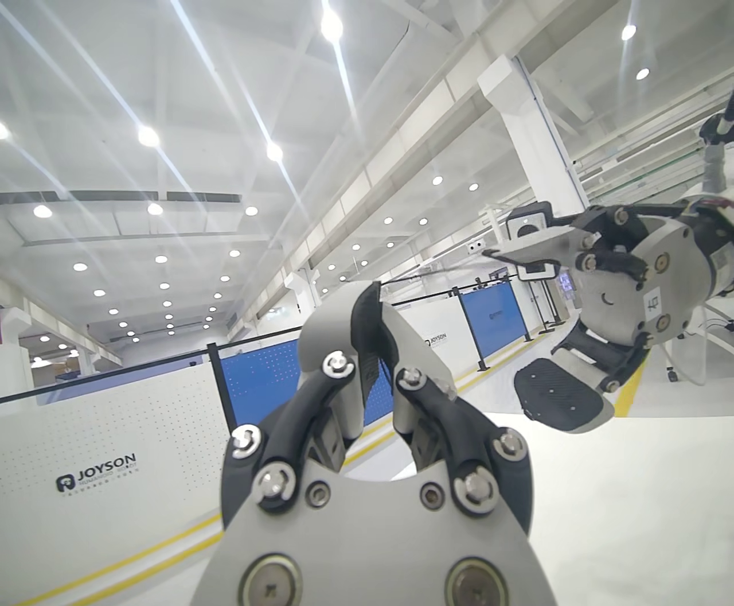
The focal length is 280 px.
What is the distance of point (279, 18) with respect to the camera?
2666 mm

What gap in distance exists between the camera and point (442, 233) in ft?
21.708

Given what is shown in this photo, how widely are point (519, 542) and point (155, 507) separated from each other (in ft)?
7.300

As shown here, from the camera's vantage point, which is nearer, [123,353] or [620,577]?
[620,577]

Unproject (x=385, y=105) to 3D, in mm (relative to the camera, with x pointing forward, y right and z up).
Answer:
(4163, 198, 3069)

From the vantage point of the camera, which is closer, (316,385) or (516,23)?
(316,385)

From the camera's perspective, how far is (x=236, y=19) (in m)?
2.469

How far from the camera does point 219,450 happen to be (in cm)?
171.8

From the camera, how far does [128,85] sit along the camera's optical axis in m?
2.636

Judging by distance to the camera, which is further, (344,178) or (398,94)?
(344,178)

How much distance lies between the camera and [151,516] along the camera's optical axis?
1456 millimetres

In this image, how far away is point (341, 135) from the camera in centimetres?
449.4

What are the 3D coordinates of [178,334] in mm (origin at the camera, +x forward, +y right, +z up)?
(7067, -5124, -820)

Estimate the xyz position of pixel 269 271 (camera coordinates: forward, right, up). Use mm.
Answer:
(6900, -2593, 814)

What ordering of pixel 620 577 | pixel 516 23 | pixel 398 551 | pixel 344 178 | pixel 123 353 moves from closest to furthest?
pixel 398 551
pixel 620 577
pixel 516 23
pixel 344 178
pixel 123 353

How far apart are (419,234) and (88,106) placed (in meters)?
6.046

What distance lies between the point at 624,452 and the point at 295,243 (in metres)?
6.467

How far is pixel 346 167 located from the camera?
16.310 feet

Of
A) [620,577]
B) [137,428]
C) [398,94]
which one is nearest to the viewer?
[620,577]

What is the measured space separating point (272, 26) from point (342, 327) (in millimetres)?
4035

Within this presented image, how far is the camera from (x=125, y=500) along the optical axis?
1.411m

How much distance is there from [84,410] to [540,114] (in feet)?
13.729

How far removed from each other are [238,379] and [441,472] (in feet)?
6.977
